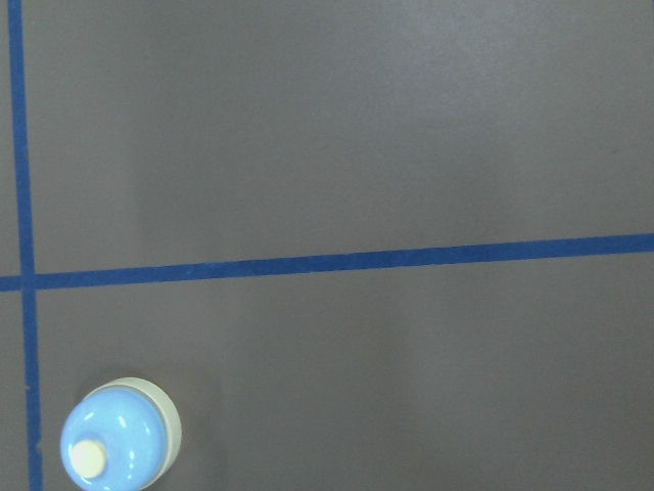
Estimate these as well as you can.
(1) What is the depth value of the spot at x=392, y=449 (inches)?
Solution: 10.6
(2) Tell me if the spot at x=11, y=38 is farther away than the spot at x=534, y=217. Write 1 for yes and 0 for no.
Solution: 1
(3) What's the distance from my viewpoint to the spot at x=371, y=333 (inches)?
Solution: 10.7
(4) Where along the depth axis is the spot at x=136, y=155, counting from the camera (inches)?
Solution: 11.6
